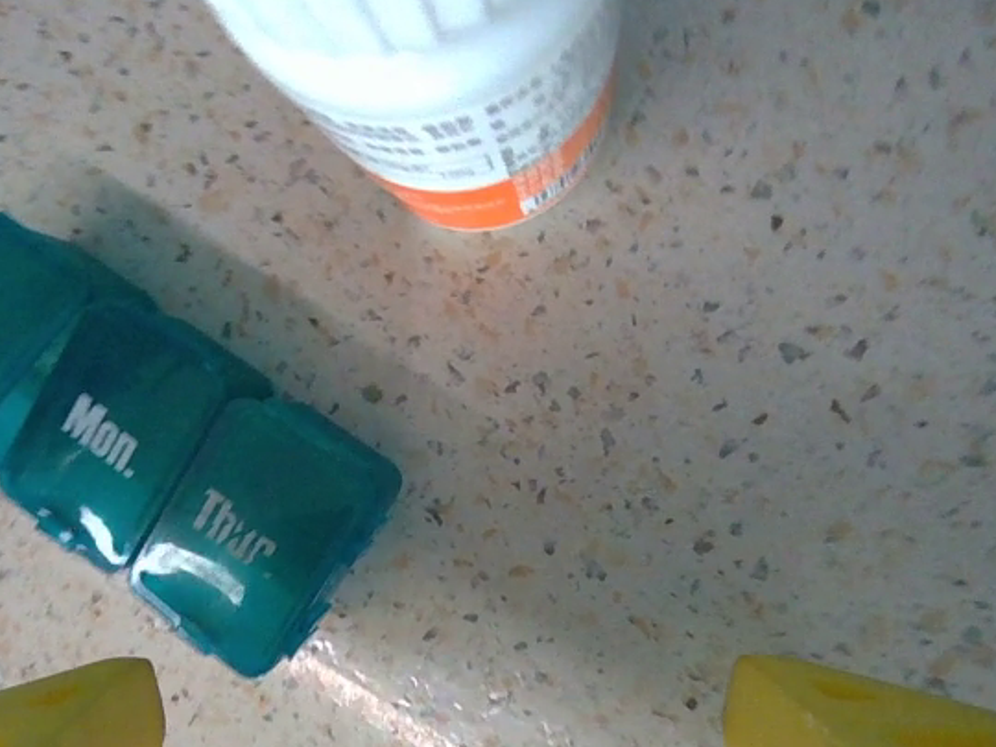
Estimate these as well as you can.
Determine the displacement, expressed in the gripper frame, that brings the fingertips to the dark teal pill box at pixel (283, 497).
To touch the dark teal pill box at pixel (283, 497), the robot must shift its gripper 2.5 centimetres left, 1.2 centimetres up and 2.8 centimetres forward.
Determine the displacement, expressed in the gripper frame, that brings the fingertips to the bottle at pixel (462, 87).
To touch the bottle at pixel (462, 87), the robot must shift its gripper 0.1 centimetres right, 7.1 centimetres up and 0.5 centimetres forward.
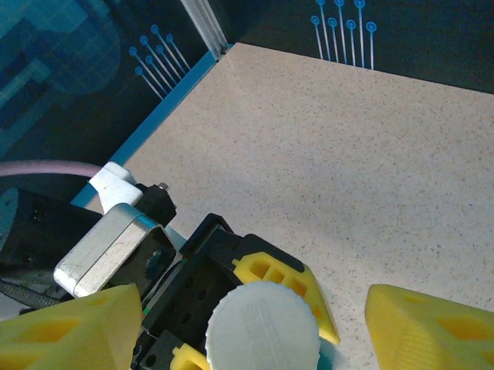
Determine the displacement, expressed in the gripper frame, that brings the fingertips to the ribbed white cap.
To touch the ribbed white cap, the robot must shift its gripper 0.4 centimetres right, 1.9 centimetres down and 0.5 centimetres forward.
